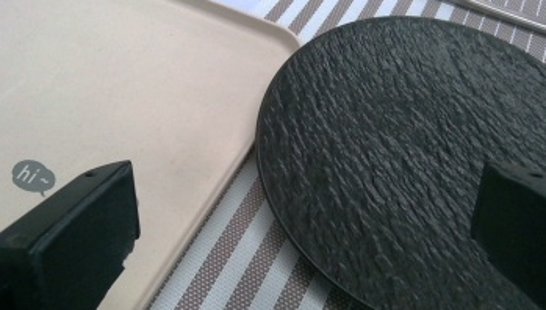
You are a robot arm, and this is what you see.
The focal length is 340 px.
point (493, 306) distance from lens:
16 cm
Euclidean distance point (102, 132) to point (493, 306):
25 cm
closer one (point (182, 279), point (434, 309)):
point (434, 309)
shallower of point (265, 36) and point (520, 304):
point (520, 304)
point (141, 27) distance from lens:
28 cm
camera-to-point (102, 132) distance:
23 cm
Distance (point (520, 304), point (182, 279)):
17 cm
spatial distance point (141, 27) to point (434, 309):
28 cm
